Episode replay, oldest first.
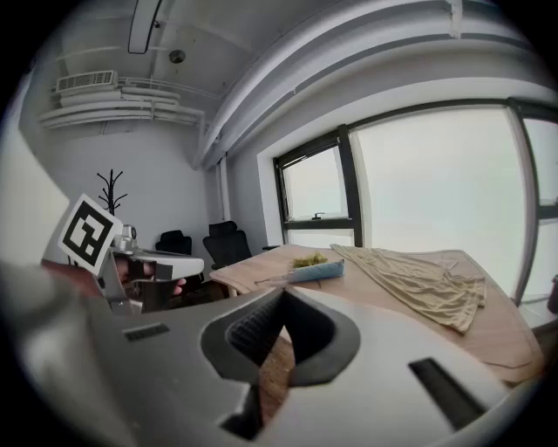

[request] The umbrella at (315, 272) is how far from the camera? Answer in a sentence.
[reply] The z-distance from the camera to the umbrella at (315, 272) is 55 cm.
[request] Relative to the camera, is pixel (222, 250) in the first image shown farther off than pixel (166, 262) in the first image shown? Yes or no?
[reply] yes
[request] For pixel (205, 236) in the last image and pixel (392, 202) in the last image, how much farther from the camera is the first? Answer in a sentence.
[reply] Relative to pixel (392, 202) in the last image, pixel (205, 236) in the last image is further back by 106 cm.
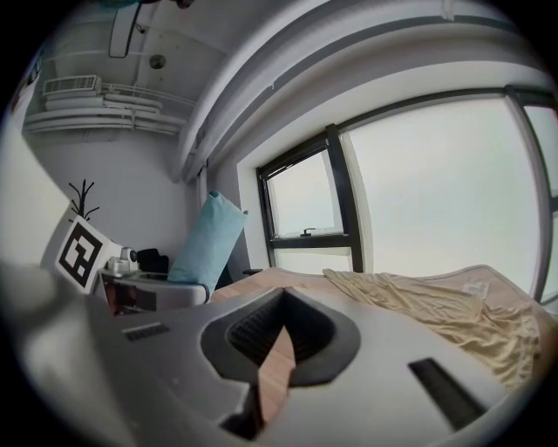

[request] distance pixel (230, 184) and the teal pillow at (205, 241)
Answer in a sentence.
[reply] The distance separating pixel (230, 184) and the teal pillow at (205, 241) is roughly 142 cm.
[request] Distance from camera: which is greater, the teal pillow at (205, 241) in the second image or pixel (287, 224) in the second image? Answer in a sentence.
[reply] Of the teal pillow at (205, 241) in the second image and pixel (287, 224) in the second image, the more remote from the camera is pixel (287, 224) in the second image.
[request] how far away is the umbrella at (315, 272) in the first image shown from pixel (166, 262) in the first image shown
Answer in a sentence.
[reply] The direct distance between pixel (166, 262) in the first image shown and the umbrella at (315, 272) in the first image shown works out to 55 cm.
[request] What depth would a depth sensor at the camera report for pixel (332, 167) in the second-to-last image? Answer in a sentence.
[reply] The depth of pixel (332, 167) in the second-to-last image is 124 cm.
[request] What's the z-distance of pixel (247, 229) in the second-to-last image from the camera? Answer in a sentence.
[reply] The scene depth at pixel (247, 229) in the second-to-last image is 181 cm.
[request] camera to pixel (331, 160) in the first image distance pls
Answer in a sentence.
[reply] Measured from the camera, pixel (331, 160) in the first image is 123 cm away.
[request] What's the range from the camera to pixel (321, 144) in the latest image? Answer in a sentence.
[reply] Pixel (321, 144) in the latest image appears at a camera distance of 98 cm.
